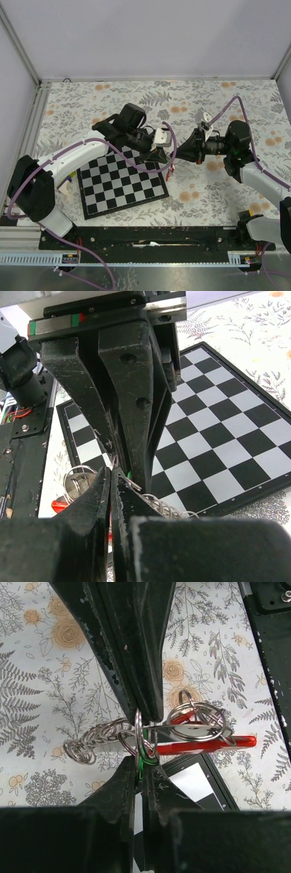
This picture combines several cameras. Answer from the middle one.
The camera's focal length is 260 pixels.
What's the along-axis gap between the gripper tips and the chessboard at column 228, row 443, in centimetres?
14.5
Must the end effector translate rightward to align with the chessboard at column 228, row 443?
Yes.
